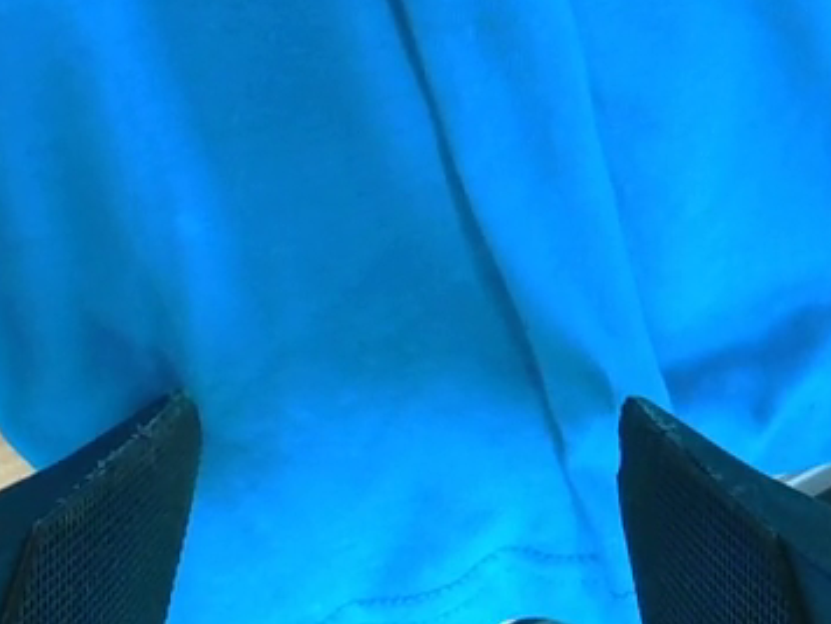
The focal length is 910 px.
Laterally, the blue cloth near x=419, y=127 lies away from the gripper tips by 0.2cm right.
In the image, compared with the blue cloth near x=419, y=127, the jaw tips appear lower.
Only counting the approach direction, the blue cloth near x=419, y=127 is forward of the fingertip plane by 3.1cm.
